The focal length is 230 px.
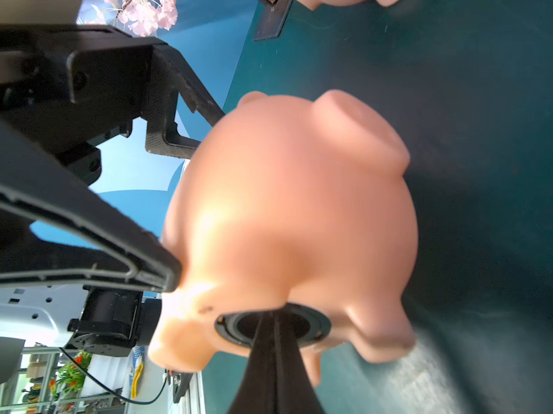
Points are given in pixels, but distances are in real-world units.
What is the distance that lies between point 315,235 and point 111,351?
15.52 inches

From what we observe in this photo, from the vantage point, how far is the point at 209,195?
72 mm

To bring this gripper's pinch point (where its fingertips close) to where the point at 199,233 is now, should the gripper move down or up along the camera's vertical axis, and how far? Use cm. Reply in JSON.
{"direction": "up", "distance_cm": 3.8}

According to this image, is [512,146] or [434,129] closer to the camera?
[512,146]

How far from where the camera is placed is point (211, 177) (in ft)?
0.241

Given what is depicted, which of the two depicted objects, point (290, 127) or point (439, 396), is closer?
point (290, 127)

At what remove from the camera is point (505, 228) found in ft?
0.288

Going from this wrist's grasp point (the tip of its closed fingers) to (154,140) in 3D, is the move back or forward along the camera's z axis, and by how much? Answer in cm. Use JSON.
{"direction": "forward", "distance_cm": 5.7}

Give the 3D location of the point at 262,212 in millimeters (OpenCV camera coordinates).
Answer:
(-4, 1, 68)

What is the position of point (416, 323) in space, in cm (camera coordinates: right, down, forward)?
(6.0, 4.7, 10.6)

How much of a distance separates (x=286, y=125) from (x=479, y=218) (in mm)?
84

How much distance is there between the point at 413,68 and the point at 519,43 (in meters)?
0.044

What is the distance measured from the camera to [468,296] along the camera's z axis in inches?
3.66

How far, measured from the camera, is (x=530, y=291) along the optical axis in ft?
0.263

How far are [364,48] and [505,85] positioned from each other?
0.330 feet

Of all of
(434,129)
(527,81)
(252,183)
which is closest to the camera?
(252,183)

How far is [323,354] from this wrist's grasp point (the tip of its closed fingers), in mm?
65

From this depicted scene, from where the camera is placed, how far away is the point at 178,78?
0.448 ft

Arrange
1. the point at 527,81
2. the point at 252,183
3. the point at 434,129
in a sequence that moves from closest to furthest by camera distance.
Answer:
the point at 252,183 < the point at 527,81 < the point at 434,129

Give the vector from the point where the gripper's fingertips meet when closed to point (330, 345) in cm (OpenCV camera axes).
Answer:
(2.5, 0.7, 0.1)

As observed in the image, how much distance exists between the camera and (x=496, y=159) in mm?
93

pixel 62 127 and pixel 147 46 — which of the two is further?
pixel 147 46

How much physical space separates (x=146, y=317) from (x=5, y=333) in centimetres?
14.6

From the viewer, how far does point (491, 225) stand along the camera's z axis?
91 millimetres

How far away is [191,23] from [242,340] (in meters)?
0.591

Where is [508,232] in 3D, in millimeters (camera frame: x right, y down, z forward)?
(83, 8, 87)

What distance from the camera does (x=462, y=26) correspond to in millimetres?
113
